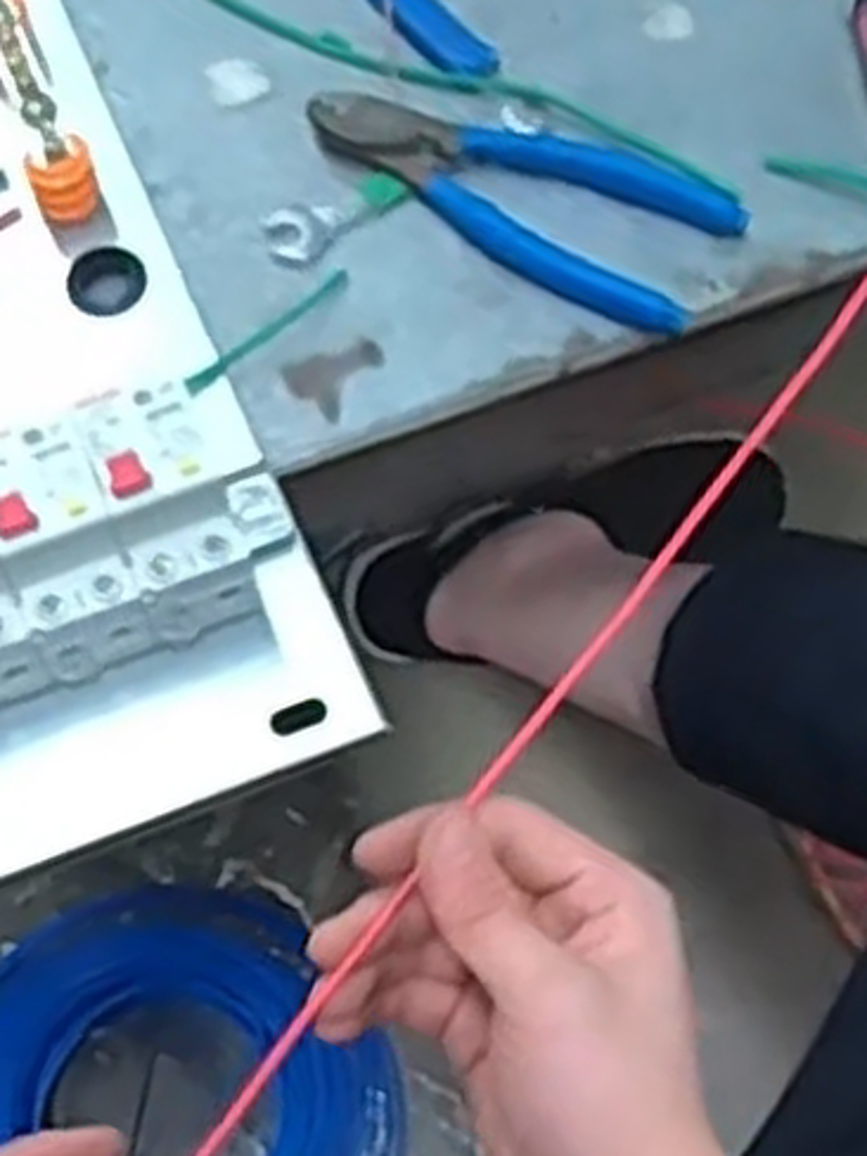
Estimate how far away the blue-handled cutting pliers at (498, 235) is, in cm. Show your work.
Edge pixels: (323, 150), (682, 306)
Physical size across the line of sight ≈ 14.6 cm
Size in pixels = sqrt((682 - 323)^2 + (306 - 150)^2) = 391 px
Focal length ≈ 1730 px
Distance from the camera = focal length * physical size / size in pixels = 1730 * 14.6 / 391 = 64.6 cm
